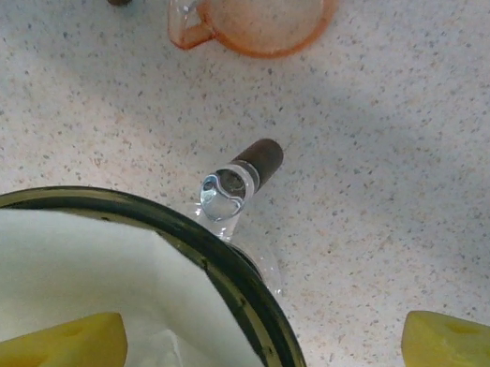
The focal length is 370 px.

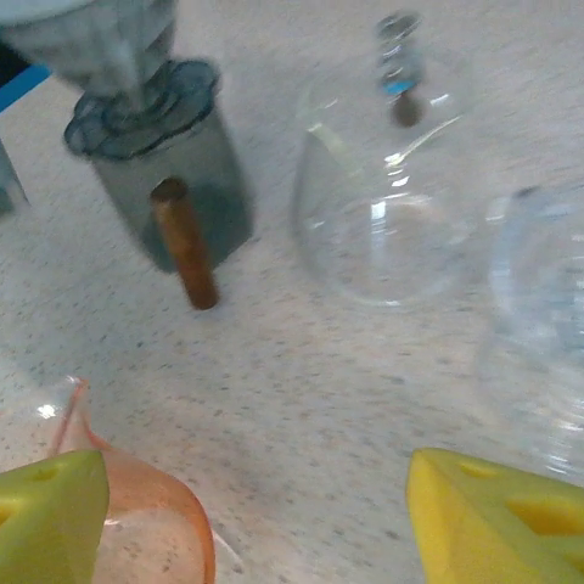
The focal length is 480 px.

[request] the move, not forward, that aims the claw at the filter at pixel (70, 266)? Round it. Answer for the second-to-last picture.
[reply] left by 0.05 meters, up by 0.01 meters
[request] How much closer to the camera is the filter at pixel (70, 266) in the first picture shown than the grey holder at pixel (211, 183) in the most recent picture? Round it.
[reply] 0.18 meters
